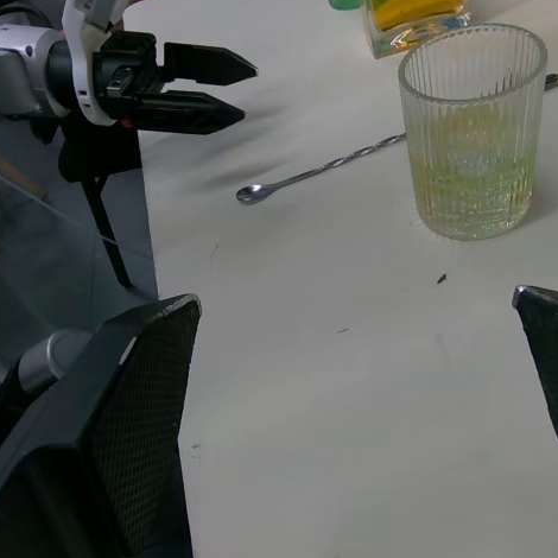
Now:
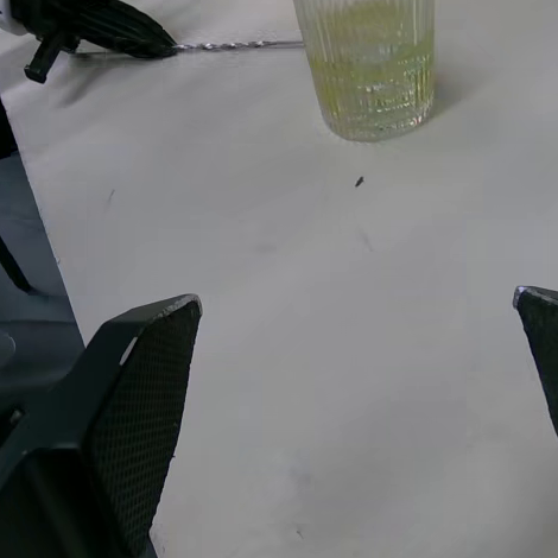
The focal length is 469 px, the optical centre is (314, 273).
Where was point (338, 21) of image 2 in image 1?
[442, 135]
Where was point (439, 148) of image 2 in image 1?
[527, 257]
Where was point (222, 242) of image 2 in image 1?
[304, 315]
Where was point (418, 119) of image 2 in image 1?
[510, 223]
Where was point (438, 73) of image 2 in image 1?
[538, 176]
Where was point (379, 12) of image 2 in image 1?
[482, 132]
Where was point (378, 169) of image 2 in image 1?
[462, 268]
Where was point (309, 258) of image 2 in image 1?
[381, 347]
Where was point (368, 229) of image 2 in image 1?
[442, 329]
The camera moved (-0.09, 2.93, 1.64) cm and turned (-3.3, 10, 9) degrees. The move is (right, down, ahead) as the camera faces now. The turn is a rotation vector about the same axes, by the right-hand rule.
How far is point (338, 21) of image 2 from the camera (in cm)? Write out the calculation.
Match in image 1: (442, 135)
Lens distortion: small
With the camera's turn undone = (442, 135) rotated by (3.3, -10, -9) degrees = (334, 97)
Parallax in y = 97 - 21 = 76 px
Pixels from centre = 97 - 273 = -176 px
Depth = (focal length * move down - pixels from centre * move ahead) / parallax = (469 * 2.93 - (-176) * 1.64) / 76 = (1374.17 - (-288.64)) / 76 = 1662.81 / 76 = 21.9 cm
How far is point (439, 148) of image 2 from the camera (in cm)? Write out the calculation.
Match in image 1: (527, 257)
Lens distortion: small
With the camera's turn undone = (527, 257) rotated by (3.3, -10, -9) degrees = (429, 206)
Parallax in y = 206 - 148 = 58 px
Pixels from centre = 206 - 273 = -67 px
Depth = (focal length * move down - pixels from centre * move ahead) / parallax = (469 * 2.93 - (-67) * 1.64) / 58 = (1374.17 - (-109.88)) / 58 = 1484.05 / 58 = 25.6 cm
